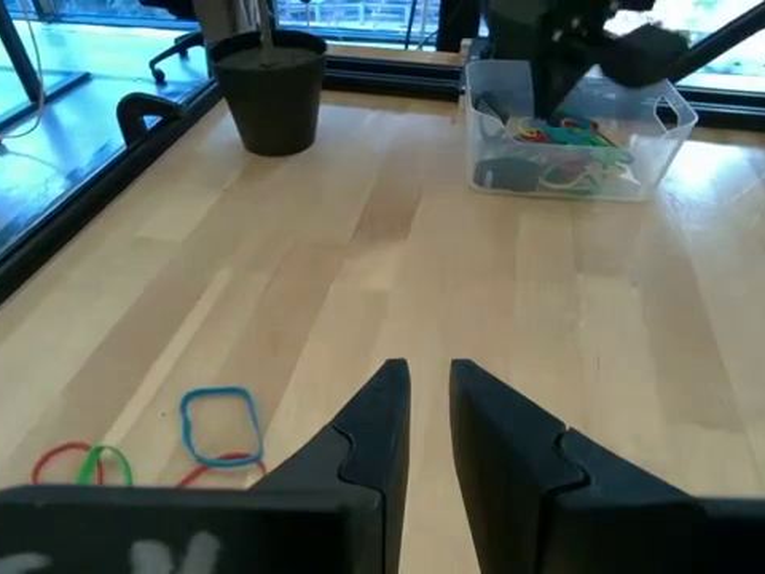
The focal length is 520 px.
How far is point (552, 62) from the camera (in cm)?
45.8
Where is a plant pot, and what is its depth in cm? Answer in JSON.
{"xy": [273, 93], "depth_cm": 50.2}
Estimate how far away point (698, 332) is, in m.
0.374
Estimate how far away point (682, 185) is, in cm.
51.8
